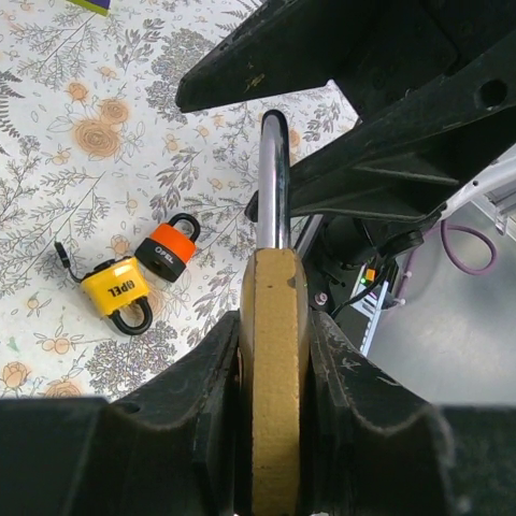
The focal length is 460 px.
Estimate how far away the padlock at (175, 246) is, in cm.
42.9
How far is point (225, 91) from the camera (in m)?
0.164
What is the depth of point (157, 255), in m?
0.420
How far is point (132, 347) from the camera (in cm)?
40.3
